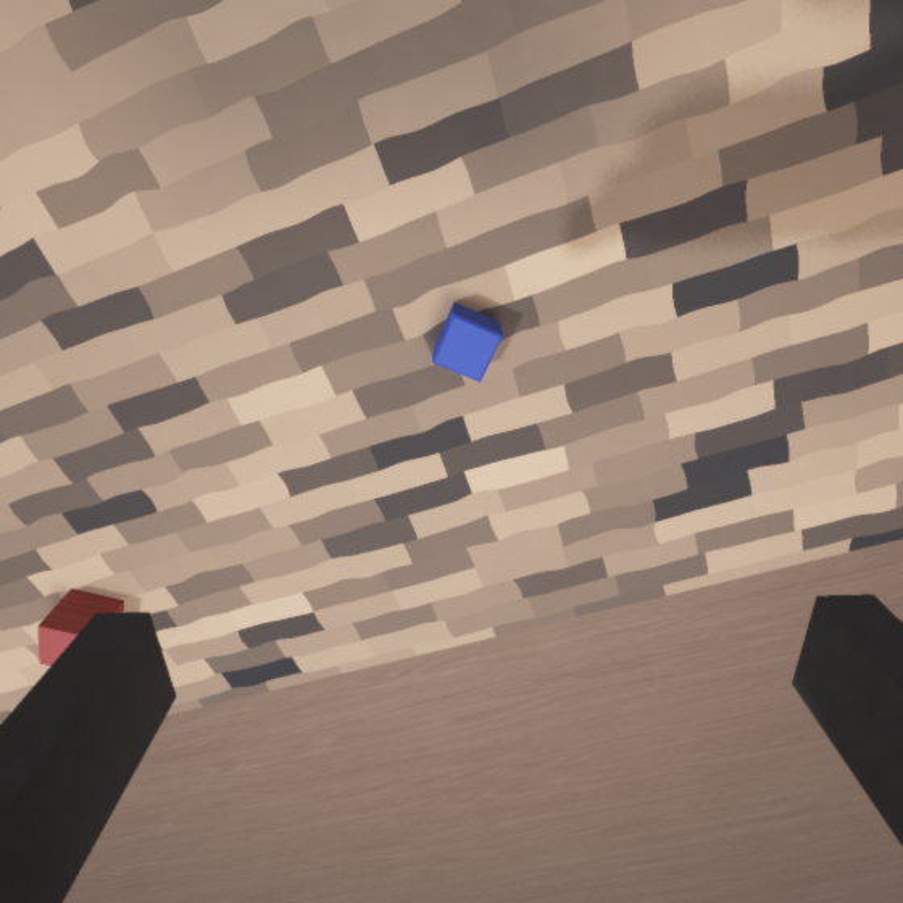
fingertip-to-pixel (816, 291) distance ... 27.3 cm
fingertip-to-cube seen at (466, 342) distance ... 19.1 cm
fingertip-to-block seen at (71, 621) distance ... 35.9 cm
fingertip-to-pixel (213, 20) distance ... 26.6 cm
fingertip-to-pixel (197, 273) distance ... 25.3 cm
